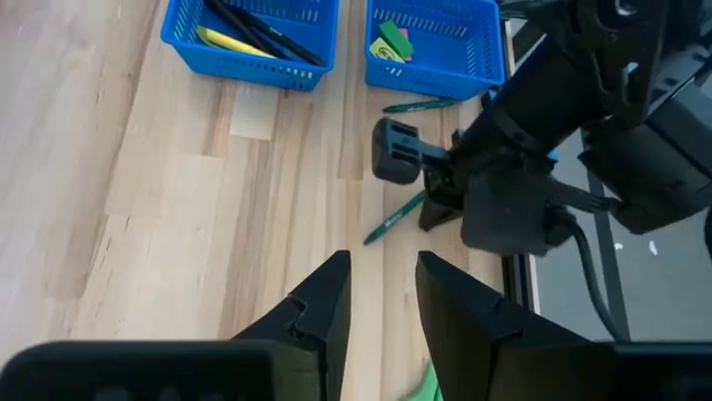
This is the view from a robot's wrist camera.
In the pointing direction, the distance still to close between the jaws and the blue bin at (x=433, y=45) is 38.6 cm.
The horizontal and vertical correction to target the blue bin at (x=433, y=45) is 8.8 cm to the right and 8.1 cm up.
